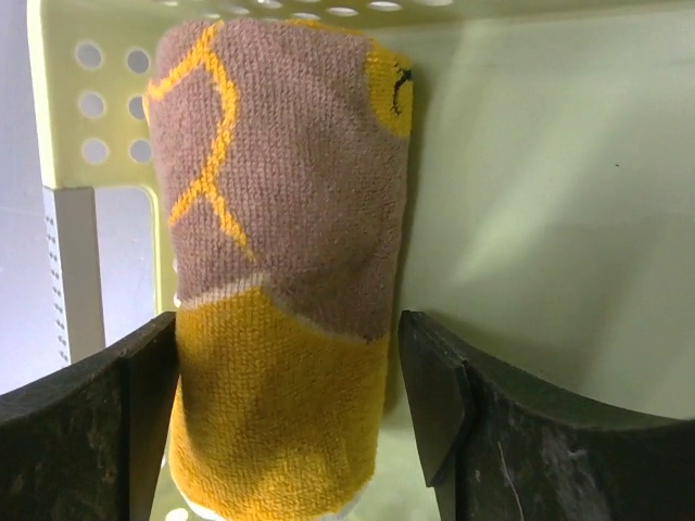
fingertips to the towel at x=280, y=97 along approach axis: 0.021 m
